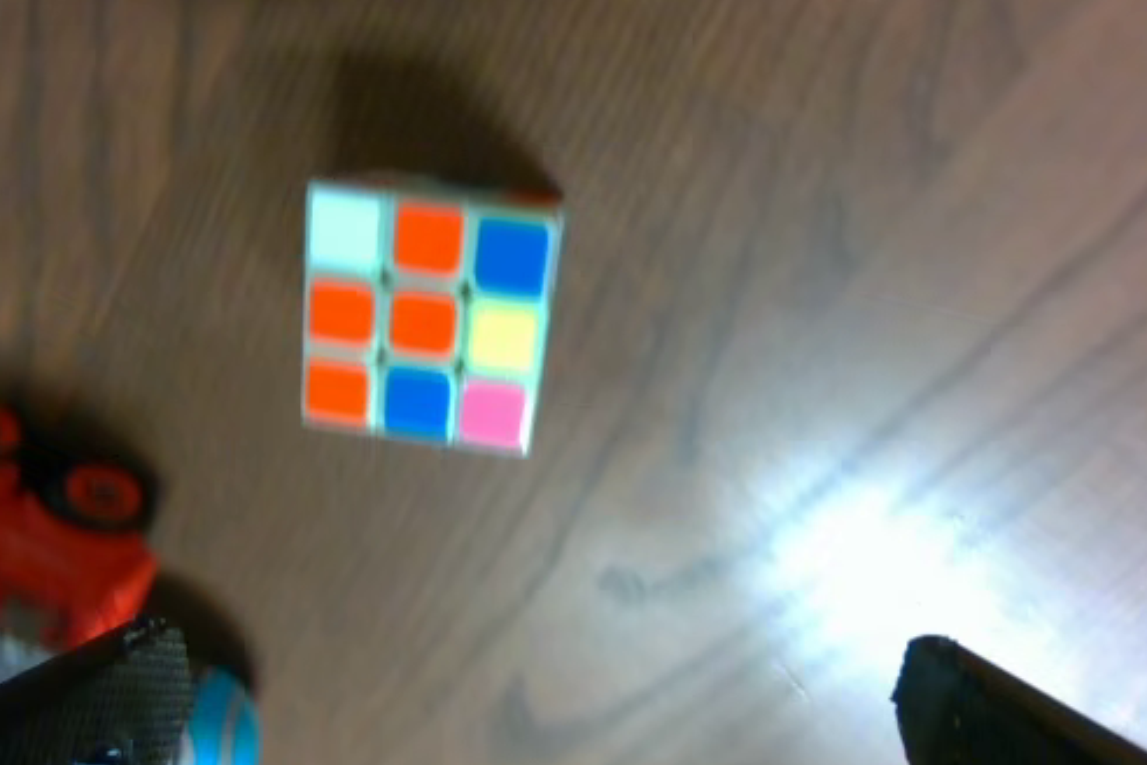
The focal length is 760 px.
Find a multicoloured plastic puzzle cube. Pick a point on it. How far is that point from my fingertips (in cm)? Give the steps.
Where the fingertips would meet: at (534, 687), depth ≈ 9.5 cm
Multicoloured plastic puzzle cube: at (432, 260), depth ≈ 16.6 cm
Ahead = object depth - fingertip depth = 16.6 - 9.5 = 7.1 cm
Right of the fingertips ≈ -2.3 cm
Down from the fingertips ≈ -6.8 cm
Distance = √(ahead² + right² + down²) = √(7.1² + (-2.3)² + (-6.8)²) = 10.1 cm
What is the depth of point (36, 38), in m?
0.209
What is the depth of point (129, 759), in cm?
8.5
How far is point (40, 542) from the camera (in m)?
0.216
